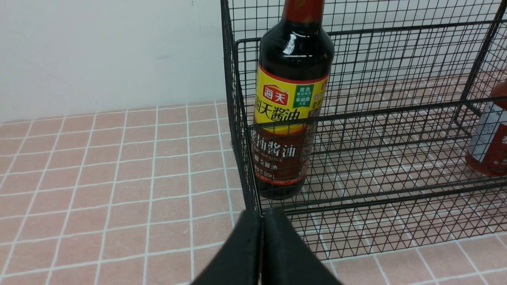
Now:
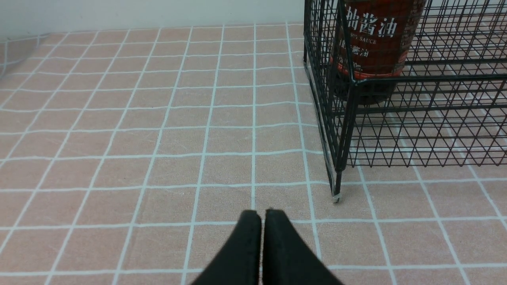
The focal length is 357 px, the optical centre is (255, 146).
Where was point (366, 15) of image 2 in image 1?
[271, 143]
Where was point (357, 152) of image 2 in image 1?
hidden
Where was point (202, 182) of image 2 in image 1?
[147, 284]
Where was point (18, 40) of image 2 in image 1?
out of view
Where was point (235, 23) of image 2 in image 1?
[168, 103]
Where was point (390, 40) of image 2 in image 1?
[292, 160]
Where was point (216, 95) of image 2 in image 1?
[155, 187]
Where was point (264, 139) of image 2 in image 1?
[200, 231]
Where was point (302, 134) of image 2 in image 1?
[233, 222]
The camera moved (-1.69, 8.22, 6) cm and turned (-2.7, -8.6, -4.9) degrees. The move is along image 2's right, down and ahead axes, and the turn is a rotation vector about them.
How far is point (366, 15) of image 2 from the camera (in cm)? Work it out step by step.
In image 1: (271, 143)
Lens distortion: small
With the camera's turn undone = (271, 143) rotated by (2.7, 8.6, 4.9) degrees = (326, 130)
Disparity in y = 130 − 15 = 115 px
Pixels from centre = 130 − 146 = -16 px
Depth = (focal length × move down − pixels from centre × move ahead) / disparity = (357 × 8.22 − (-16) × 6) / 115 = (2934.54 − (-96)) / 115 = 3030.54 / 115 = 26.4 cm
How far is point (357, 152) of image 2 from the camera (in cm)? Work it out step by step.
In image 1: hidden, so can't triangulate
Depth ≈ 33.0 cm
